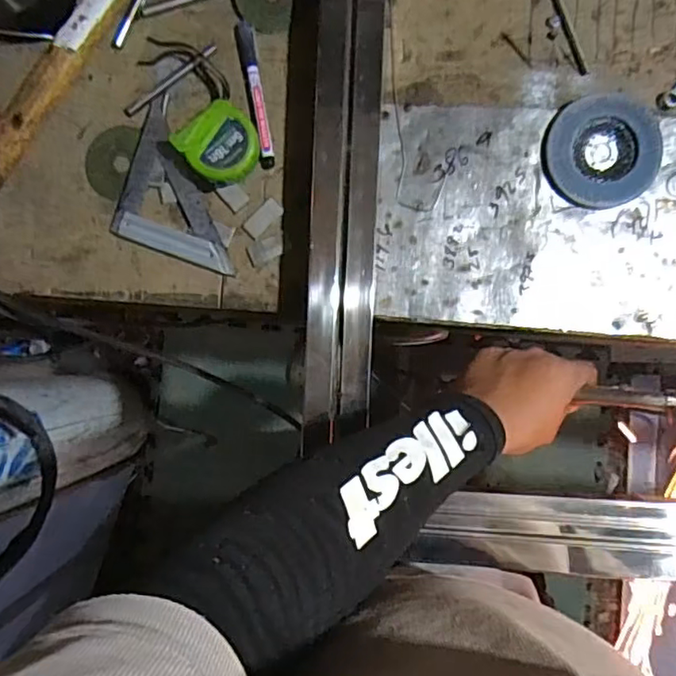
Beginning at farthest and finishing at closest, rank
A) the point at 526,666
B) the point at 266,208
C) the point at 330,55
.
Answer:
the point at 266,208 > the point at 330,55 > the point at 526,666

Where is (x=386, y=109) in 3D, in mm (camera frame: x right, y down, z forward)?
(43, -205, 531)

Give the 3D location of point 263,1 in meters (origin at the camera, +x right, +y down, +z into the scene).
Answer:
(-0.067, -0.304, 0.535)

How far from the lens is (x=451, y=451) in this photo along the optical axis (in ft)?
1.303

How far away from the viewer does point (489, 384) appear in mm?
473

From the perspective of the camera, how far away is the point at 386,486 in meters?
0.343

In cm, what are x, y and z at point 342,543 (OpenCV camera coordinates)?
(0.2, 10.7, 30.6)

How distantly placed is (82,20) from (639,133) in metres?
0.491

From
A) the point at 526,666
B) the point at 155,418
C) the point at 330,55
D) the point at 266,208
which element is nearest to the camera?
the point at 526,666

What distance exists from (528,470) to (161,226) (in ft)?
3.177

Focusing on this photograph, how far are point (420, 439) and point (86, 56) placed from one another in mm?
455

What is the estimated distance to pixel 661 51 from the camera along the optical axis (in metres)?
0.506

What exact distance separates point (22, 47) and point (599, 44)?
535 mm

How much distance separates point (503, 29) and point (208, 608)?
0.512 metres

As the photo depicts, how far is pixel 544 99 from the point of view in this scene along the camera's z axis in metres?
0.516

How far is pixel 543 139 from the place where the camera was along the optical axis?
51.1 cm

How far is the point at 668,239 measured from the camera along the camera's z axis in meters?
0.510

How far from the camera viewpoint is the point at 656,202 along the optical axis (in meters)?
0.508

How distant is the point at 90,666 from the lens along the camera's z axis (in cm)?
20.4

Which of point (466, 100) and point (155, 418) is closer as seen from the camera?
point (466, 100)

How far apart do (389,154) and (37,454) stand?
0.733m

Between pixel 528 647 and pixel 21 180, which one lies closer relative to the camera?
pixel 528 647

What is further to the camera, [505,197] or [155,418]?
[155,418]
